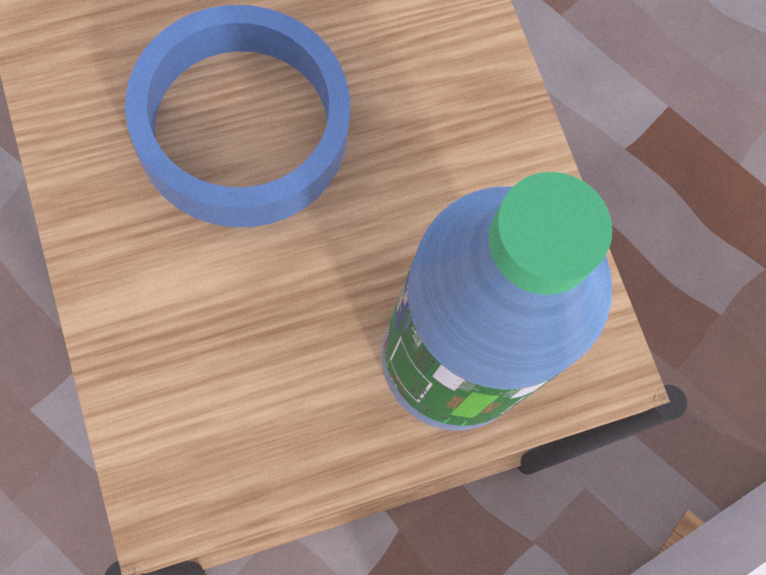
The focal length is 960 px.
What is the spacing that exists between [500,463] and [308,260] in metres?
0.292

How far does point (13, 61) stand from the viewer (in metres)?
0.426

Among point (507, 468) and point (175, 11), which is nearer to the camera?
point (175, 11)

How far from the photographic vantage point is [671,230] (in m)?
0.719

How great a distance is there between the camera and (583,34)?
0.759m

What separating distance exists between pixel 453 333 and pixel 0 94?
53.9cm

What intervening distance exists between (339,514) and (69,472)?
0.181m

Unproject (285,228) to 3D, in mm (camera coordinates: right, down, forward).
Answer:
(-42, -25, 415)

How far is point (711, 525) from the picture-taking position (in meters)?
0.637

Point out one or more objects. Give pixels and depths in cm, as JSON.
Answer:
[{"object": "bottle", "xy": [499, 299], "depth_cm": 26.7}]

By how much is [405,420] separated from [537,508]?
0.953ft

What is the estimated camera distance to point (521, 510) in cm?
65.2

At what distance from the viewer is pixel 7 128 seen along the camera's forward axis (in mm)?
696

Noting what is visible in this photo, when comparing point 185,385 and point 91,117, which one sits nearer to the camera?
point 185,385

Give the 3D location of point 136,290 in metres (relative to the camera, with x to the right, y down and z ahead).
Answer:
(-0.103, 0.001, 0.402)

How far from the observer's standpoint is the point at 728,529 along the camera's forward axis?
0.599 meters

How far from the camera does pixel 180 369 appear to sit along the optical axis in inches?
15.53

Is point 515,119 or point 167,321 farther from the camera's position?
point 515,119
